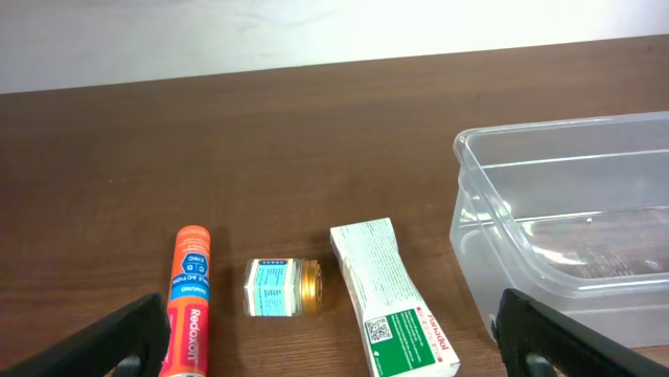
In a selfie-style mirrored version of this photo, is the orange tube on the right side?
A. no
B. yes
B
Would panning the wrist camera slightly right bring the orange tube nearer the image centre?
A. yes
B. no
B
